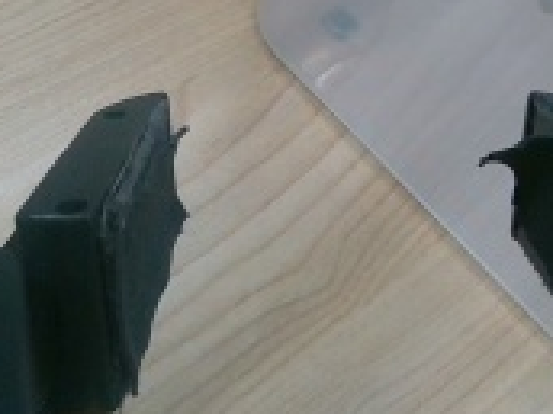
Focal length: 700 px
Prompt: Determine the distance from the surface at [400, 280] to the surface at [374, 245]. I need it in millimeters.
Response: 12 mm

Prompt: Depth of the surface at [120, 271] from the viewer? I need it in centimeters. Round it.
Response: 8 cm

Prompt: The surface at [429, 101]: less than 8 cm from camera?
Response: no

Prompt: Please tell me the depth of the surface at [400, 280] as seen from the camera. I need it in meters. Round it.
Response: 0.19 m

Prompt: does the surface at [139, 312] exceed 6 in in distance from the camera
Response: no

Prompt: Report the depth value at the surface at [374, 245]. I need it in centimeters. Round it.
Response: 20 cm

